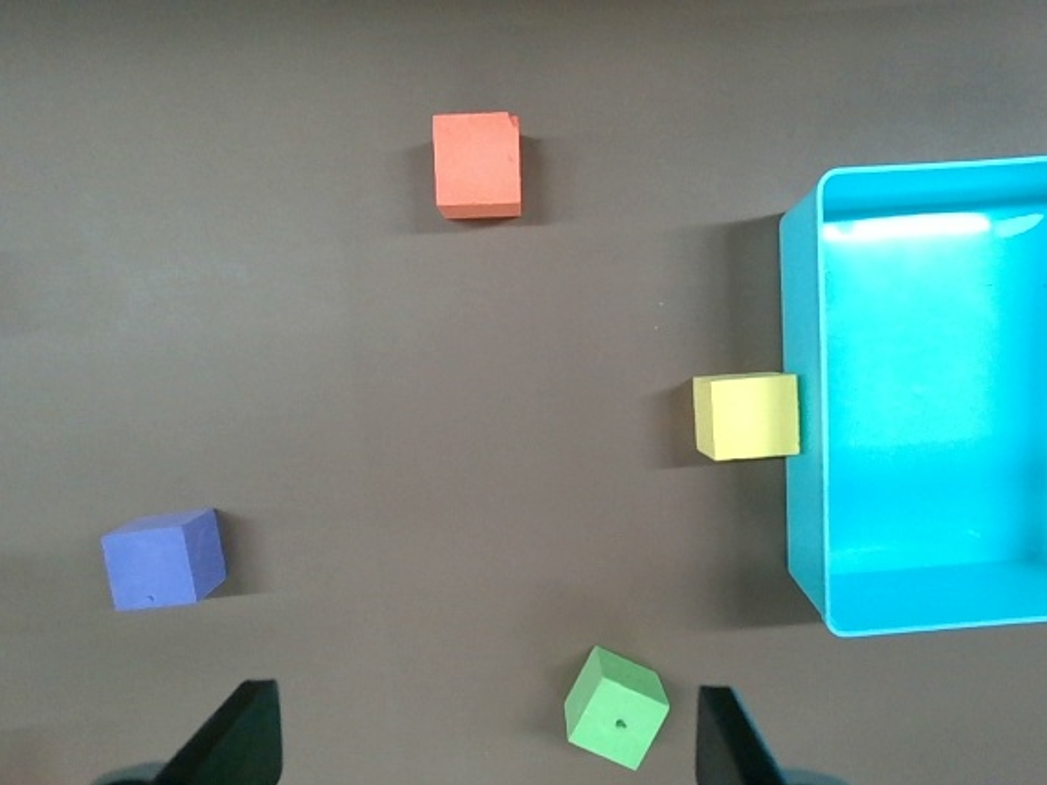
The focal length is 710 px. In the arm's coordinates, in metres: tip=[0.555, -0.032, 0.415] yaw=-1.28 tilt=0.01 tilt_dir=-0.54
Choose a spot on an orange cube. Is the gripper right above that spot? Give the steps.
Orange cube: at (477, 145)
Spot straight below the gripper: (518, 461)
Gap right in the picture ~ -0.024 m
Gap up in the picture ~ 0.231 m
Picture right, in the arm's axes = (cos(yaw), sin(yaw)) = (cos(-1.28), sin(-1.28)) = (0.287, -0.958)
Picture up, in the arm's axes = (-sin(yaw), cos(yaw)) = (0.958, 0.287)
Move = gap right * picture right + gap up * picture up = -0.024 * (0.287, -0.958) + 0.231 * (0.958, 0.287) = (0.214, 0.089) m
Goal = tip + move = (0.555, -0.032) + (0.214, 0.089) = (0.769, 0.057) m
Distance to move = sqrt(0.214**2 + 0.089**2) = 0.232 m
Lined up (within 0.02 m)? 0.232 >= 0.02, so no
